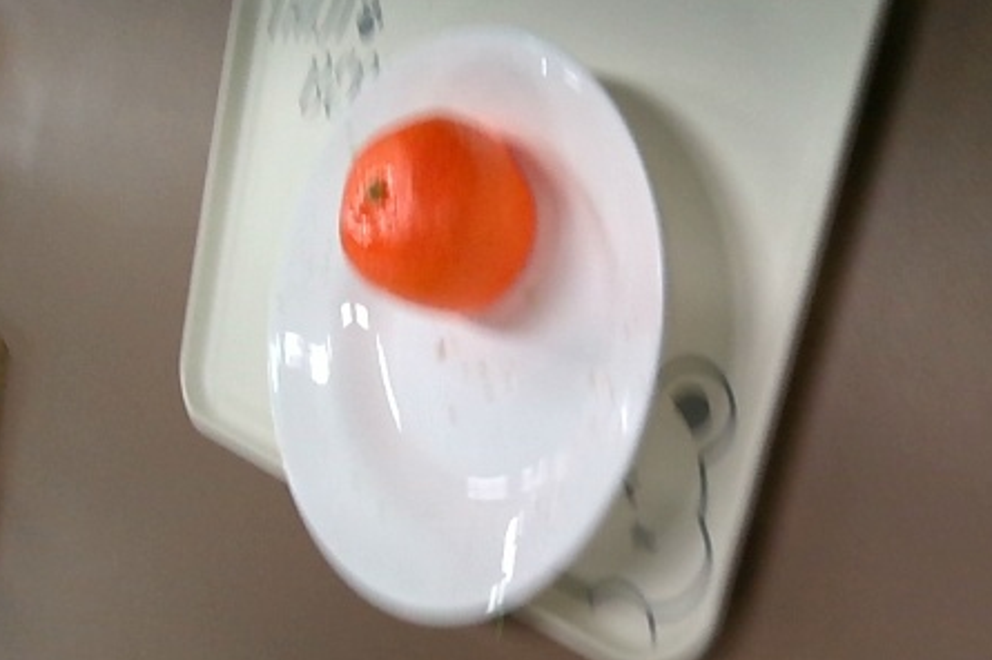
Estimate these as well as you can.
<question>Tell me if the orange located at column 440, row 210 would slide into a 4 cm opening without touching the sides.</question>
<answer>No.</answer>
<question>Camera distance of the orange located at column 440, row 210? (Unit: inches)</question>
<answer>11.6 in.</answer>
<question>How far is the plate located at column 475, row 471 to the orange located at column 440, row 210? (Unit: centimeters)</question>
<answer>10.5 cm.</answer>
